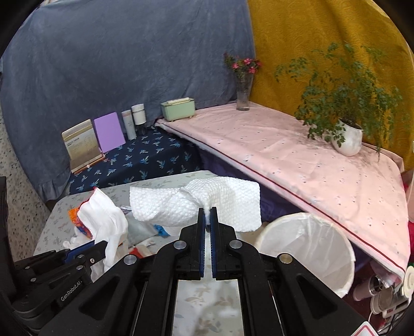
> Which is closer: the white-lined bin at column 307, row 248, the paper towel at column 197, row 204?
the paper towel
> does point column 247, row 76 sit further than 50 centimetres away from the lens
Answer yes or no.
yes
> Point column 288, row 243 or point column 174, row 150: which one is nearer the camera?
point column 288, row 243
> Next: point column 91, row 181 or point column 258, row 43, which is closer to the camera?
point column 91, row 181
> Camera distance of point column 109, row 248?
14 centimetres
